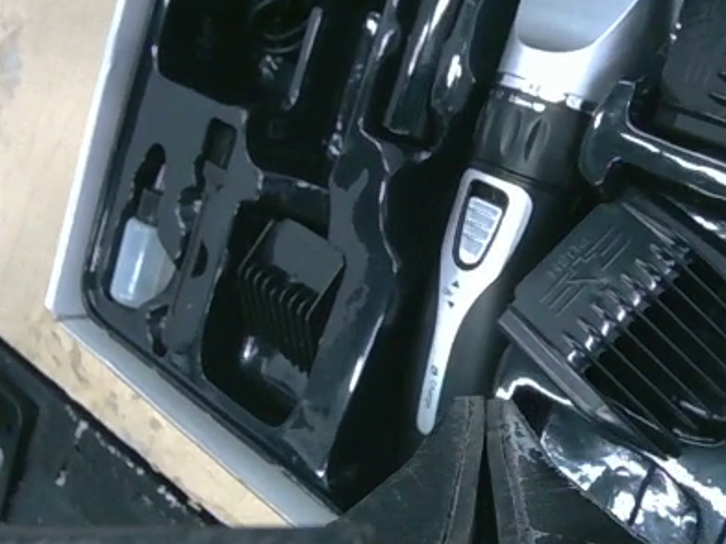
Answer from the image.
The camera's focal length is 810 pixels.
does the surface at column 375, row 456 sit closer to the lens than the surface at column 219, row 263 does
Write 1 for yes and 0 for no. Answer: 1
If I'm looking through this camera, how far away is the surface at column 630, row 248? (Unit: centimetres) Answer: 18.2
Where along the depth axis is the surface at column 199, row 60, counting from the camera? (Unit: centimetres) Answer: 30.2
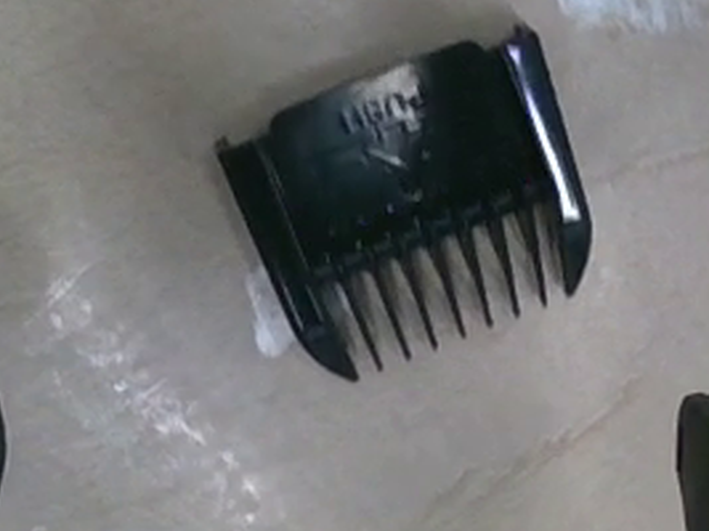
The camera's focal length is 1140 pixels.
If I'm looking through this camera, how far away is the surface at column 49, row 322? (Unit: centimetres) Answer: 17.8
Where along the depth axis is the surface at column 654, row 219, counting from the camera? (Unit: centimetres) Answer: 18.6
